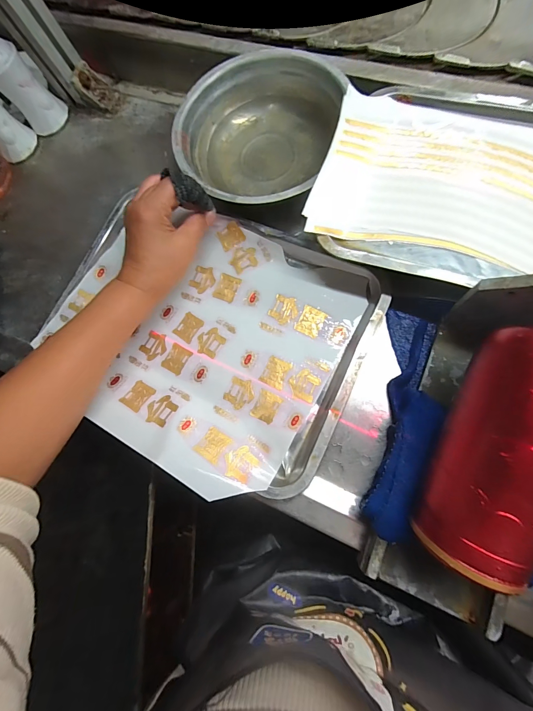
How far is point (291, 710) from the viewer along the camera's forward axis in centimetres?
18.5

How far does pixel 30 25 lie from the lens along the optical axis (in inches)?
15.30

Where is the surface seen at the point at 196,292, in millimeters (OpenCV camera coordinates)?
(-83, -74, 385)

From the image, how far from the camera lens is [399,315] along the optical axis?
34.1cm

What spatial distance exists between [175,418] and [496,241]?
351 mm

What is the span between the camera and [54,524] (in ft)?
1.710

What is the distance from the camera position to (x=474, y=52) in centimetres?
36.5

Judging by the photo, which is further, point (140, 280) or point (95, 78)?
point (95, 78)

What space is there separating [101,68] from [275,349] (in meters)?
0.539

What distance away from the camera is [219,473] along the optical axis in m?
0.314

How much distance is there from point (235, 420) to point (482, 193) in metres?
0.326

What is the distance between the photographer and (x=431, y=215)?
1.039 ft

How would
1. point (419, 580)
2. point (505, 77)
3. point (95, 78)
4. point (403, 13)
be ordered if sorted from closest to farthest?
point (419, 580) → point (505, 77) → point (403, 13) → point (95, 78)

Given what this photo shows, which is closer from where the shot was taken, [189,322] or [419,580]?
[419,580]

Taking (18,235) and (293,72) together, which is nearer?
(293,72)

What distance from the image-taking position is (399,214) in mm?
321

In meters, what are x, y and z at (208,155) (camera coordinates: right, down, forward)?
(-0.073, -0.250, 0.410)

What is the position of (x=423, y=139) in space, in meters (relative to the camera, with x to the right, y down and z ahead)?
(0.160, -0.220, 0.333)

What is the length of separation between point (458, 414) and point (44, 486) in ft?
1.922

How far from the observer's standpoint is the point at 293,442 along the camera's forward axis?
1.052 ft

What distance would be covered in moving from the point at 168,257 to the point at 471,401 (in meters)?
0.289

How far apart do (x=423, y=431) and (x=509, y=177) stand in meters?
0.254

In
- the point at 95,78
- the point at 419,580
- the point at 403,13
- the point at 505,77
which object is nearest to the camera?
the point at 419,580
